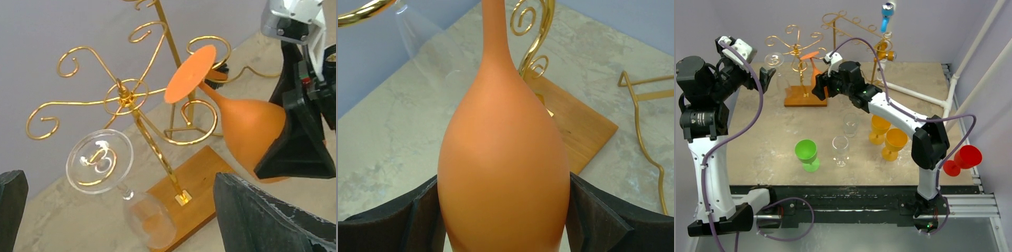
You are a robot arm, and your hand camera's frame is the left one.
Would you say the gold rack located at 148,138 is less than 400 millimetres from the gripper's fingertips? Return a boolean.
true
